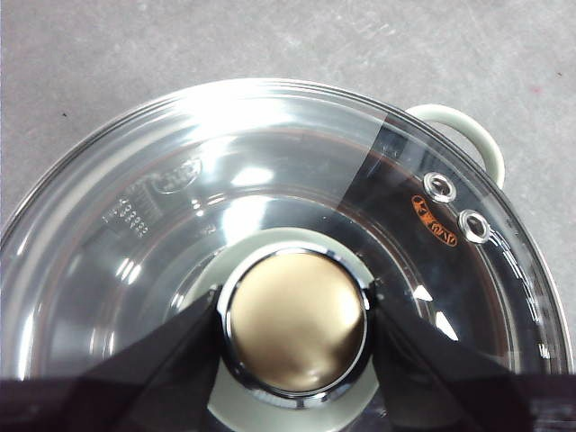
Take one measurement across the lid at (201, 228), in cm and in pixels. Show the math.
Actual span ≈ 21.6 cm
Endpoints: (6, 231), (520, 224)
Apparent span = √((520 - 6)² + (231 - 224)²) = 514 px
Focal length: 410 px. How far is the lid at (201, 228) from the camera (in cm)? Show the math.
Distance from the camera = focal length · actual span / apparent span = 410 · 21.6 / 514 = 17.2 cm
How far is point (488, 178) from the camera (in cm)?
19.2
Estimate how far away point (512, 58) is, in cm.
41.5
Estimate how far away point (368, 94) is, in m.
0.38
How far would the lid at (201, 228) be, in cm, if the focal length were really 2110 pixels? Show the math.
Distance from the camera = focal length · actual span / apparent span = 2110 · 21.6 / 514 = 88.7 cm
